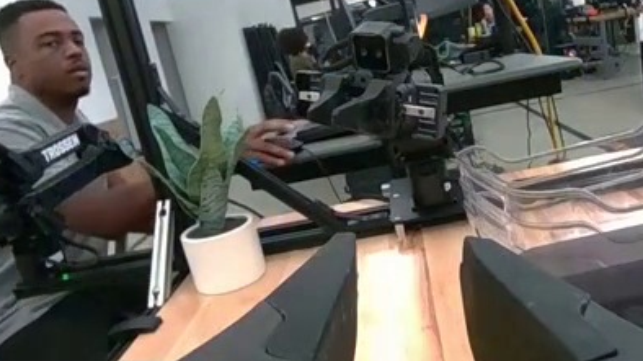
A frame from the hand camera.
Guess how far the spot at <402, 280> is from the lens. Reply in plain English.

The camera is 0.597 m from the spot at <402, 280>.

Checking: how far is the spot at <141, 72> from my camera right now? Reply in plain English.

Maybe 0.729 m.

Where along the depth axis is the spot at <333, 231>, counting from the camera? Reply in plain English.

0.760 m or so.

